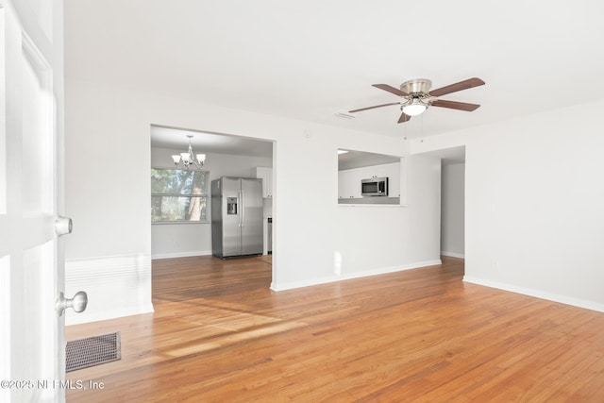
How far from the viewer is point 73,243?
3.14m

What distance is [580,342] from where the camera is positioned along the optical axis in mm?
2756

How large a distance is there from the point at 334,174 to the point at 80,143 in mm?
3208

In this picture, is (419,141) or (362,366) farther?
(419,141)

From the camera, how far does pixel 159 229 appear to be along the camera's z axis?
682 cm

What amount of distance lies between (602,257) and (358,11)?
3927 mm

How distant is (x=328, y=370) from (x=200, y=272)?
150 inches

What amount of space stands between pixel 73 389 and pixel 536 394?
2951 millimetres

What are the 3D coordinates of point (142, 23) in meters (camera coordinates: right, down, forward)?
(-1.10, -1.23, 2.19)

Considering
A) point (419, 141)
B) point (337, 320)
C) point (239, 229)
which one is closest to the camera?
point (337, 320)

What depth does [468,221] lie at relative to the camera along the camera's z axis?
16.3 ft

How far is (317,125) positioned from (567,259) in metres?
3.65

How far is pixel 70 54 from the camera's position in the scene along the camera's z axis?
2.61m

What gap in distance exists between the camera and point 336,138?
16.2 feet

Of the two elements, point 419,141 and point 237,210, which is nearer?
point 419,141

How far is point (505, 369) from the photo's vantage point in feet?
7.49

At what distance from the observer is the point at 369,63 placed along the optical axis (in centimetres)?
277

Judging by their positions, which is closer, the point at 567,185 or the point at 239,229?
the point at 567,185

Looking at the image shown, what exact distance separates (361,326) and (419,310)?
2.75 ft

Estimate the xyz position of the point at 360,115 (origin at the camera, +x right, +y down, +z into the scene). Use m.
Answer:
(0.80, -1.17, 4.32)

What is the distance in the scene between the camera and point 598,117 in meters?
3.66

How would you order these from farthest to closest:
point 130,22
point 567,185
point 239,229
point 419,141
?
point 239,229
point 419,141
point 567,185
point 130,22

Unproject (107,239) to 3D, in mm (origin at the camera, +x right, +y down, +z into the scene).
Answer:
(-2025, 392, 3291)
